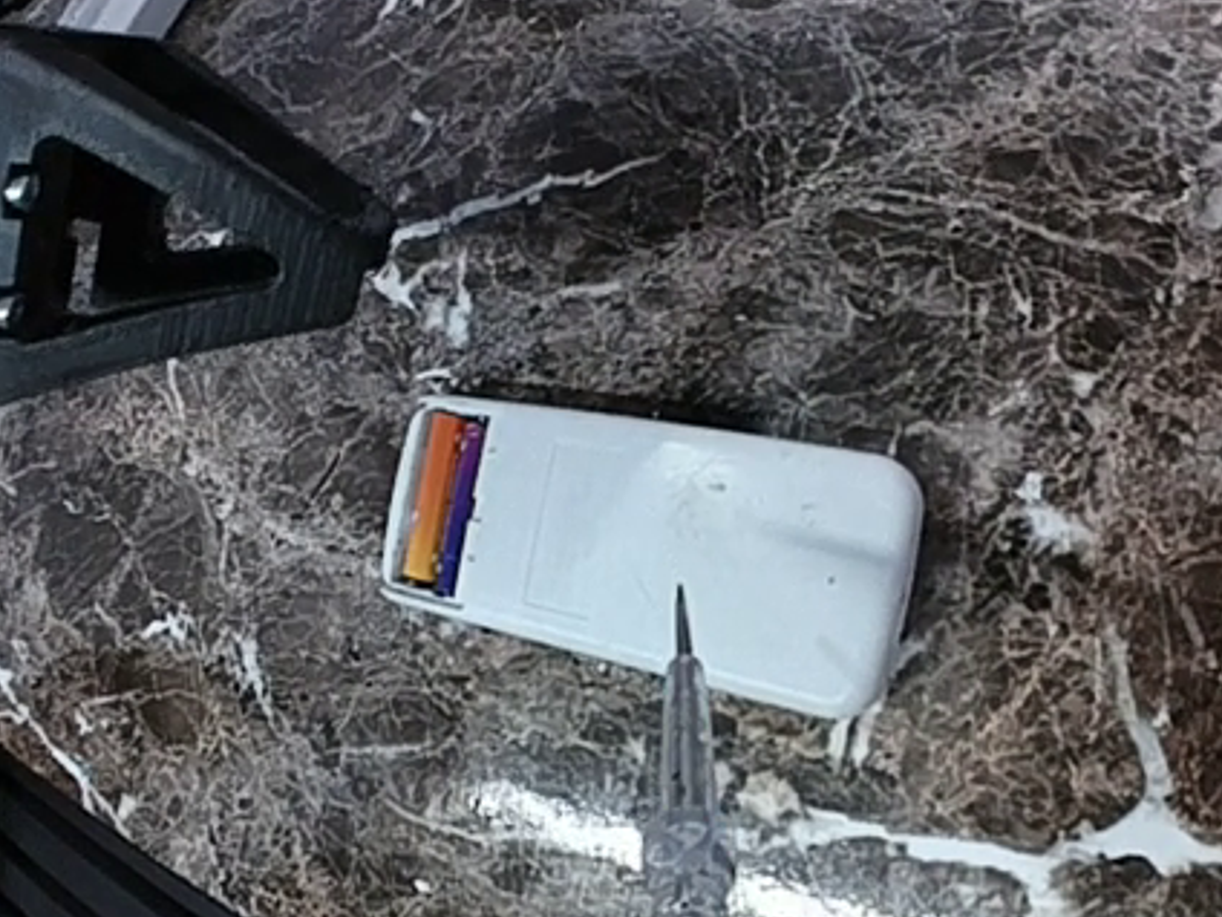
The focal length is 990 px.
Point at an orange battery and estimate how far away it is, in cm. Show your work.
Position in the image: (442, 433)
Edge pixels: (416, 583), (449, 414)
Apparent size = sqrt((449 - 416)^2 + (583 - 414)^2) = 172 px
Actual size ≈ 4.4 cm
Distance = focal length * actual size / apparent size = 990 * 4.4 / 172 = 25.3 cm
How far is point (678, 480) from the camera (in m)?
0.207
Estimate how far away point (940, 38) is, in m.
0.202
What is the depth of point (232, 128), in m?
0.186
